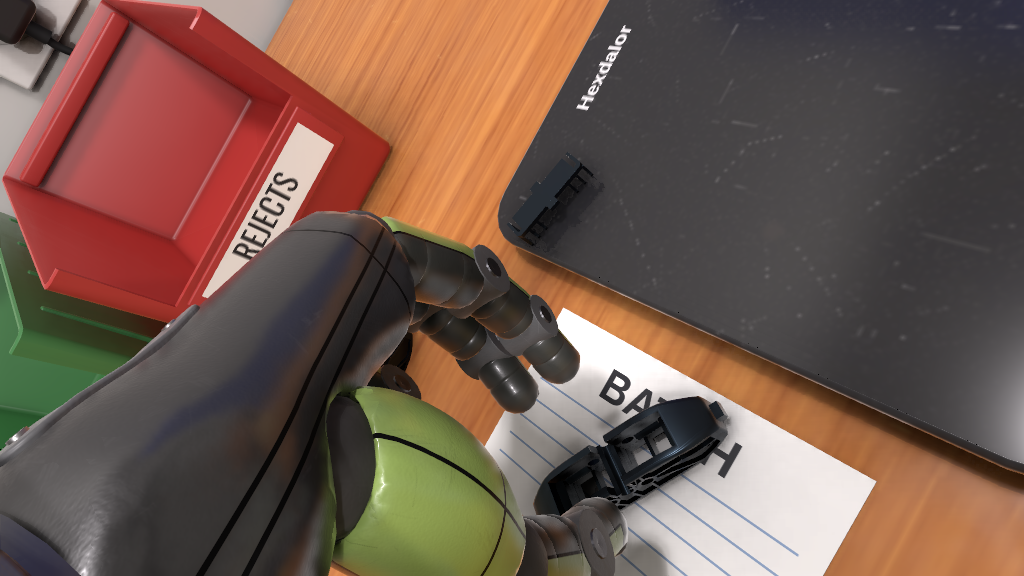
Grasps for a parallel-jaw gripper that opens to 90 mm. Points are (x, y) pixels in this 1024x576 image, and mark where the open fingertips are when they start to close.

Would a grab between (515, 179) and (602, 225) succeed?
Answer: Yes

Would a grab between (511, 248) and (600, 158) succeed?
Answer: Yes

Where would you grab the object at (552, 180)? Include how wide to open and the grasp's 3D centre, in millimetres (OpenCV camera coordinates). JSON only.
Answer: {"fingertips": [[527, 185], [584, 222]], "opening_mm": 39, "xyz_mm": [17, -35, 262]}

